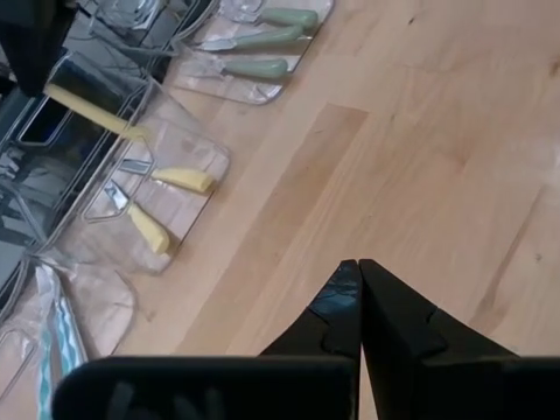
* **distant one of point (371, 23), point (105, 79):** point (105, 79)
* **range to point (413, 29):** 31.2 cm
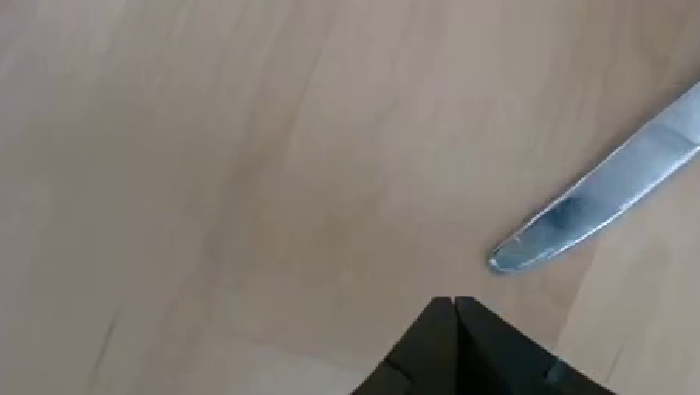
* **distant one of point (672, 14), point (440, 316):** point (672, 14)
* **range to point (679, 109):** 13.9 cm
